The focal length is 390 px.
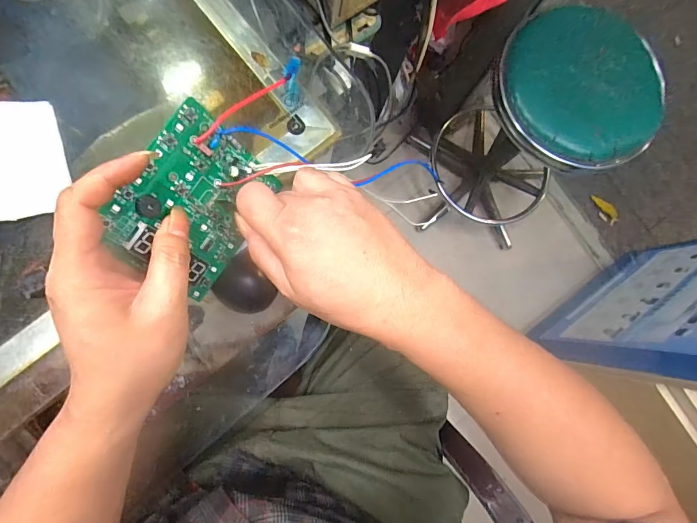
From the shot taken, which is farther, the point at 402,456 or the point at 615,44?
the point at 615,44

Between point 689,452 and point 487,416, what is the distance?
0.747 m

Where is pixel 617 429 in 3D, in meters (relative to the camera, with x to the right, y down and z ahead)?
(0.188, 0.117, 0.268)

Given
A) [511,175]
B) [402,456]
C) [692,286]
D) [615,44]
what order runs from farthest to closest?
[511,175] > [692,286] > [615,44] > [402,456]

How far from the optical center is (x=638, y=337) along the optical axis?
0.824 m

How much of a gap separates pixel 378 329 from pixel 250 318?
216mm

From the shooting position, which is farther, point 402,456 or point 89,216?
point 402,456

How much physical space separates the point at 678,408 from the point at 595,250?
783 millimetres

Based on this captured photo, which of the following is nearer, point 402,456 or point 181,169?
point 181,169

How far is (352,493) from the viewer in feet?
1.505

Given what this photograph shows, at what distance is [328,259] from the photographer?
0.757 feet

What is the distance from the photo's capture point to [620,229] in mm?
1585

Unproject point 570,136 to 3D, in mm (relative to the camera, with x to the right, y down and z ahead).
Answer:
(407, -227, 711)

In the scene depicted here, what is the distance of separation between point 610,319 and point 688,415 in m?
0.303

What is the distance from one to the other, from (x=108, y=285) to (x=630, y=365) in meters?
0.928

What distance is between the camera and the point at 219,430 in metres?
0.402

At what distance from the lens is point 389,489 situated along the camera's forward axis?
17.80 inches

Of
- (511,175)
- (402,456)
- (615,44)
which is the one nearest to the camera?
(402,456)

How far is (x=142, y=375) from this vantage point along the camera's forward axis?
226mm

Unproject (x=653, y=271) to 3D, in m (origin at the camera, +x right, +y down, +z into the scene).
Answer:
(0.870, 0.030, 1.102)

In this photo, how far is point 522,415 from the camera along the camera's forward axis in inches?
9.96

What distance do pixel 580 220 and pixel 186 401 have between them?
4.515 feet

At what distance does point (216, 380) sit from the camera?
40.7 cm
